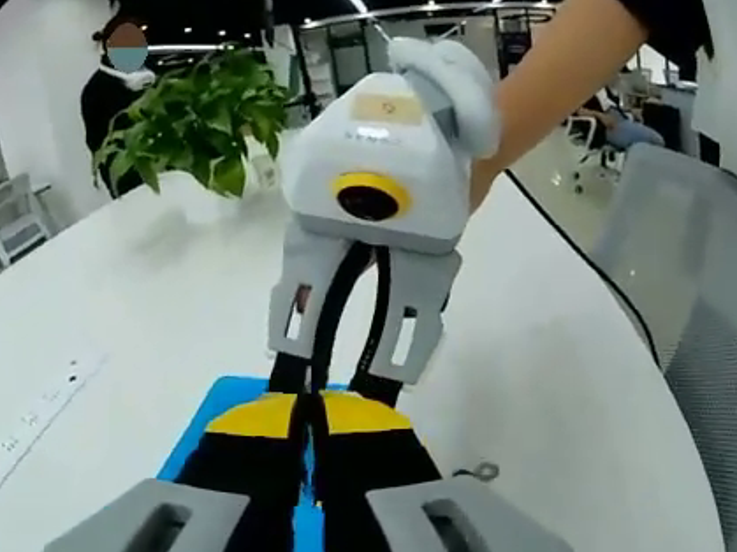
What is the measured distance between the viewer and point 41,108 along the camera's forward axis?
1.798 m

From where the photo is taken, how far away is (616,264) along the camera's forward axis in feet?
1.246

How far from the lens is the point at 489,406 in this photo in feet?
0.884

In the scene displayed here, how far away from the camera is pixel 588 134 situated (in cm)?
223.6

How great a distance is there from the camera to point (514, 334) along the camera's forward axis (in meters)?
0.335

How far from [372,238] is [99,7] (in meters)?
3.947

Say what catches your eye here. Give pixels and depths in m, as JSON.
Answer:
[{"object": "potted plant", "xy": [197, 127], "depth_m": 0.538}]

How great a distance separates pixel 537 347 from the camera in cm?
31.6

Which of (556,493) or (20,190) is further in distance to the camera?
(20,190)

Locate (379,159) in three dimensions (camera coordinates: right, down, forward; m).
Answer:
(0.004, -0.037, 0.116)

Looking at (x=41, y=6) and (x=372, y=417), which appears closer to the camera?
(x=372, y=417)

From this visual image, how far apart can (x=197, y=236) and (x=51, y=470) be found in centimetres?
50.7

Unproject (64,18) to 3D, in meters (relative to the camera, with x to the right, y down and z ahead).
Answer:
(-2.479, -2.113, 1.727)

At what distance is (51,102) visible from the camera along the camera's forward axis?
183.3cm

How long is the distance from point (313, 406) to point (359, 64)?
5721 mm

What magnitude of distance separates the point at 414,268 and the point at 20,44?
3.553 m

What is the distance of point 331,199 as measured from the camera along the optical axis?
0.136 metres

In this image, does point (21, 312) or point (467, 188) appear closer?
point (467, 188)
